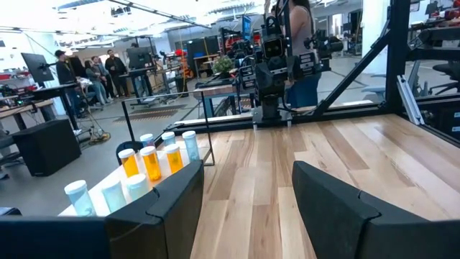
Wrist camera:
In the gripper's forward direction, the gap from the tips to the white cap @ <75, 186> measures 19 cm.
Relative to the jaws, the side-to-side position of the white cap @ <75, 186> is 24 cm left.
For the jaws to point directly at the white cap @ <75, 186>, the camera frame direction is down.
